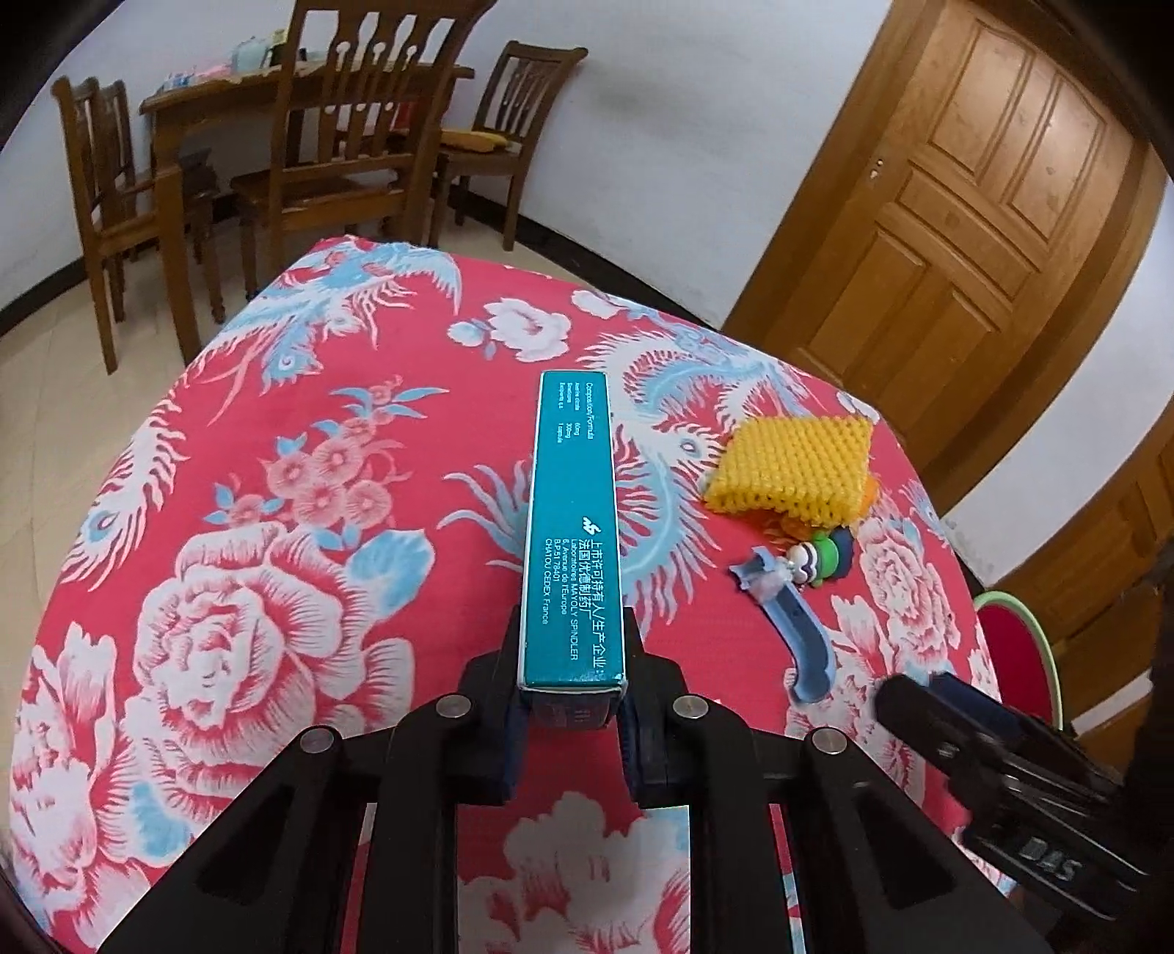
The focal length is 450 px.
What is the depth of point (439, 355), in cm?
23.3
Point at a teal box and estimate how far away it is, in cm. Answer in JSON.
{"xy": [572, 528], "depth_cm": 9.5}
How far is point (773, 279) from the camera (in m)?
1.179
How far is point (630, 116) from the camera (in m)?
1.134
